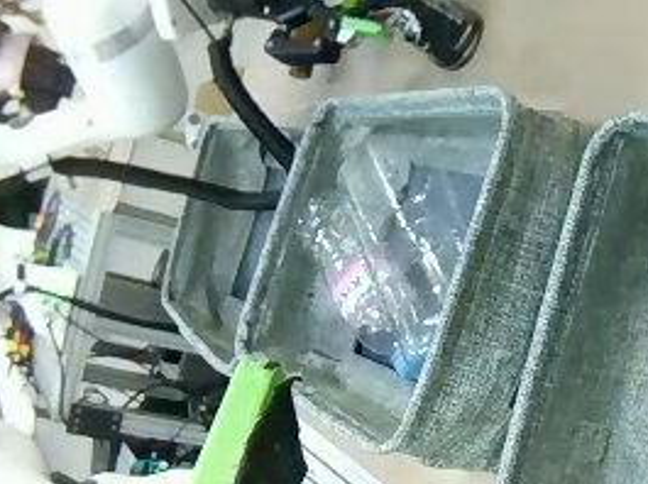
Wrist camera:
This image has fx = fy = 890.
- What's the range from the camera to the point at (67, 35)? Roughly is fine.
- 72 cm.
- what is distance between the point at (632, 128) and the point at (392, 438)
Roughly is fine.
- 21 cm.
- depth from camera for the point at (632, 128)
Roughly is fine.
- 40 cm.
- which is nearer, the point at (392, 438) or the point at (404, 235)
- The point at (392, 438).
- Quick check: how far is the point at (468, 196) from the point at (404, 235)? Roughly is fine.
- 6 cm.
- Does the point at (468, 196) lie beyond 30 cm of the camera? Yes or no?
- Yes.
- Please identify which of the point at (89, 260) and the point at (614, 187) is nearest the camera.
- The point at (614, 187).
